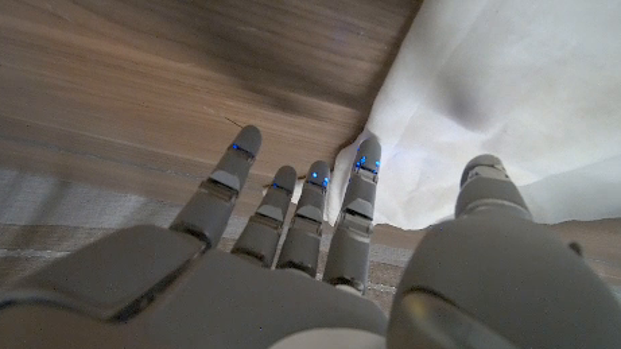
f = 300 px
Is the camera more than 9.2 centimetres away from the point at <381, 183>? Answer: yes
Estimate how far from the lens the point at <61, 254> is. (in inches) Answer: 24.7 inches
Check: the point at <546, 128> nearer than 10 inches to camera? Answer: yes
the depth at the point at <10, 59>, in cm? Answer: 23.3 centimetres
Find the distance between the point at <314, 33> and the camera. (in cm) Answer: 14.9 centimetres
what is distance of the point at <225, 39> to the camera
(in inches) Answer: 6.6 inches
